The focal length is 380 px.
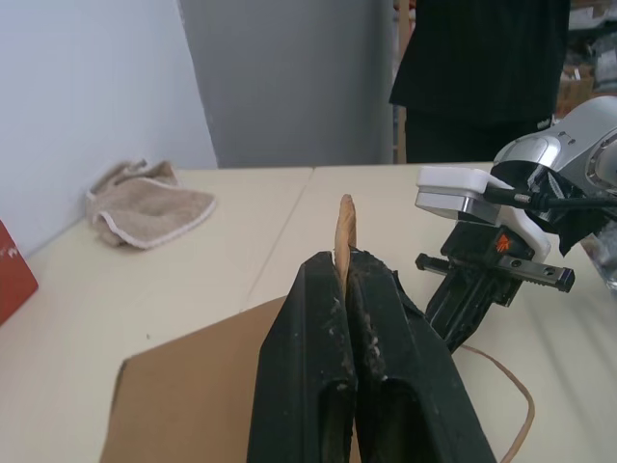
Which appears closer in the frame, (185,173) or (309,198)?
(309,198)

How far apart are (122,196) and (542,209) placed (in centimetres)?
60.8

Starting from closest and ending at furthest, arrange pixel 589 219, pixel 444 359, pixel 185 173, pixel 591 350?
pixel 444 359 → pixel 589 219 → pixel 591 350 → pixel 185 173

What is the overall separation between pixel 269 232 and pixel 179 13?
0.637 m

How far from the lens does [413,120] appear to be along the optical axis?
0.958 metres

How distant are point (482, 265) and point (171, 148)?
2.658ft

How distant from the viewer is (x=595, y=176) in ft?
0.847

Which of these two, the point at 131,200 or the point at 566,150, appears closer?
the point at 566,150

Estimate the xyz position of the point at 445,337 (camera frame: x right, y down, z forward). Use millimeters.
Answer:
(88, 66, 241)

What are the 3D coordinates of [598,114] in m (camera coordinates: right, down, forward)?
(0.204, -0.084, 0.264)

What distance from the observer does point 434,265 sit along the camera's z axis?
0.281 metres

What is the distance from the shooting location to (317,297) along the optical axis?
6.9cm

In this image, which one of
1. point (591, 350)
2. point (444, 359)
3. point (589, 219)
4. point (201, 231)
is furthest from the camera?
point (201, 231)

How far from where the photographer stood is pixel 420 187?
0.227m

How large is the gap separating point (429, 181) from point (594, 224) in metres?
0.127

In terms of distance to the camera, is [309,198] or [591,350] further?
[309,198]

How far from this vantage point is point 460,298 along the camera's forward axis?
25.1 centimetres

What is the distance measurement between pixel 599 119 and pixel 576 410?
219 millimetres

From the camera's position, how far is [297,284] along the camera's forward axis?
0.246ft

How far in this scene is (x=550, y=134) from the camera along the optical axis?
0.919ft

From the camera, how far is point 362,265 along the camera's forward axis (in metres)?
0.079

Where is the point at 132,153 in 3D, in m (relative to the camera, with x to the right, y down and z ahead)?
(-0.360, -0.165, 0.782)

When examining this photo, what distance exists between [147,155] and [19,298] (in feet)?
1.372
